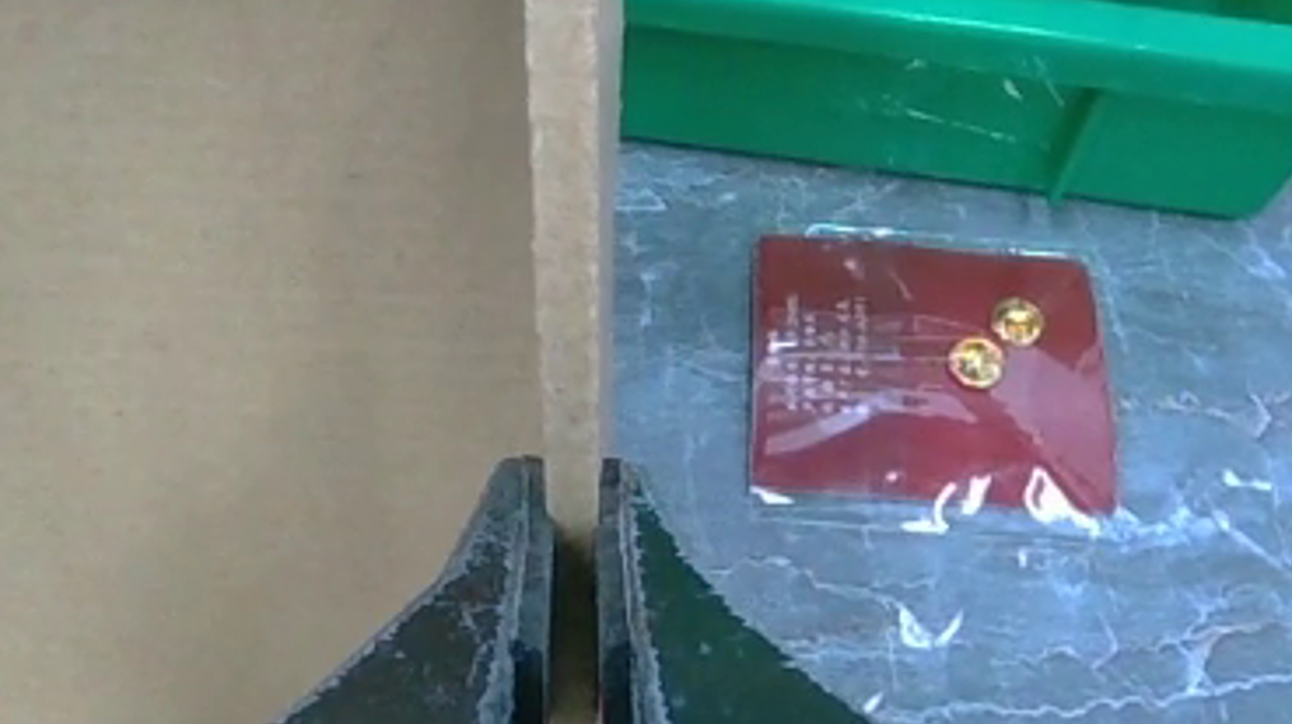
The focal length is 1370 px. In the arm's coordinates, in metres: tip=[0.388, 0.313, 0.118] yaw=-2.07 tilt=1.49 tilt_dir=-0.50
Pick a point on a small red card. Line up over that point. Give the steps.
Small red card: at (929, 375)
Where the gripper would land: (571, 501)
Gap right in the picture ≈ 0.069 m
Gap up in the picture ≈ 0.078 m
Picture right, in the arm's axes = (cos(yaw), sin(yaw)) = (cos(-2.07), sin(-2.07)) = (-0.479, -0.878)
Picture up, in the arm's axes = (-sin(yaw), cos(yaw)) = (0.878, -0.479)
Move = gap right × picture right + gap up × picture up = 0.069 × (-0.479, -0.878) + 0.078 × (0.878, -0.479) = (0.035, -0.098) m
Goal = tip + move = (0.388, 0.313) + (0.035, -0.098) = (0.423, 0.215) m
Distance to move = √(0.035² + (-0.098)²) = 0.104 m
Lined up to begin with (within 0.02 m)? 0.104 ≥ 0.02, so no
